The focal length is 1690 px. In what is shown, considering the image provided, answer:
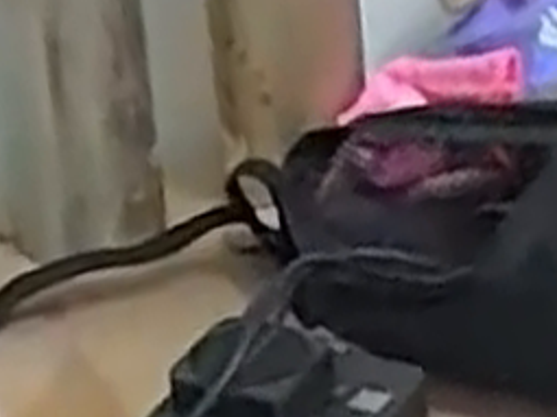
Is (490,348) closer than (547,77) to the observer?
Yes

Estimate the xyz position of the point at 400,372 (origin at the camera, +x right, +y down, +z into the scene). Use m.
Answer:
(0.039, 0.052, 0.545)

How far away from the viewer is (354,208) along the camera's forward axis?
0.730m

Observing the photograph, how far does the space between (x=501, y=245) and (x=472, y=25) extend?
0.195 metres

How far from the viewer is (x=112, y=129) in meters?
0.720

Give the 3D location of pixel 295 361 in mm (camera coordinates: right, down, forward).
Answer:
(5, 47, 521)

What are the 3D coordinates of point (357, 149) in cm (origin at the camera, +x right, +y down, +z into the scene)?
(3.3, -2.4, 70.1)

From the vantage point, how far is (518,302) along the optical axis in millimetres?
619

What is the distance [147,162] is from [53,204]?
0.046 m

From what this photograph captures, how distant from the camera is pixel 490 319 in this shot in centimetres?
61.3

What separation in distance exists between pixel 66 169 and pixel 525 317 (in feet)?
0.690

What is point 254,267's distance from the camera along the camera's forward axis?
712mm

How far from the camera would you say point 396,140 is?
2.308 ft

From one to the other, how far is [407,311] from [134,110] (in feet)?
0.524

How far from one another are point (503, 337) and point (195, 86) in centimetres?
43.3

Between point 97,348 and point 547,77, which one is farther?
point 547,77

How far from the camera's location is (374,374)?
0.539 m

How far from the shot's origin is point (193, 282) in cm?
69.2

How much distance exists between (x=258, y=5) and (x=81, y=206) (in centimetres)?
13.8

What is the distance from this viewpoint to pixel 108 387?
629 mm
